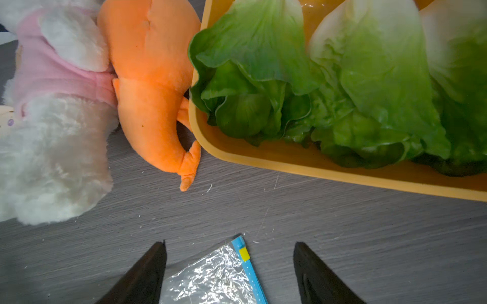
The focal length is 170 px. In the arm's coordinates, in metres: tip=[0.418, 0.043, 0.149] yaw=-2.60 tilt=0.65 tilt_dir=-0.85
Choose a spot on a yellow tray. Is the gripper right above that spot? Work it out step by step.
Yellow tray: pixel (276, 160)
Where the gripper would land: (249, 213)
Offset right in the picture ≈ 0.031 m
Offset up in the picture ≈ 0.055 m
Picture right, in the arm's axes = (cos(yaw), sin(yaw)) = (cos(-2.60), sin(-2.60)) = (-0.857, -0.516)
Picture up, in the arm's axes = (-sin(yaw), cos(yaw)) = (0.516, -0.857)
Move = offset right × picture right + offset up × picture up = 0.031 × (-0.857, -0.516) + 0.055 × (0.516, -0.857) = (0.002, -0.063) m
New position = tip + move = (0.418, 0.043) + (0.002, -0.063) = (0.420, -0.020) m
Length of the move = √(0.002² + (-0.063)²) = 0.063 m
Lined up (within 0.02 m)? 0.063 ≥ 0.02, so no
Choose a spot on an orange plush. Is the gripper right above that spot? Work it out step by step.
Orange plush: pixel (149, 30)
Where the gripper would land: (249, 213)
Offset right in the picture ≈ -0.091 m
Offset up in the picture ≈ 0.173 m
Picture right, in the arm's axes = (cos(yaw), sin(yaw)) = (cos(-2.60), sin(-2.60)) = (-0.857, -0.516)
Picture up, in the arm's axes = (-sin(yaw), cos(yaw)) = (0.516, -0.857)
Move = offset right × picture right + offset up × picture up = -0.091 × (-0.857, -0.516) + 0.173 × (0.516, -0.857) = (0.167, -0.101) m
New position = tip + move = (0.418, 0.043) + (0.167, -0.101) = (0.585, -0.058) m
Length of the move = √(0.167² + (-0.101)²) = 0.195 m
Lined up (within 0.02 m)? 0.195 ≥ 0.02, so no
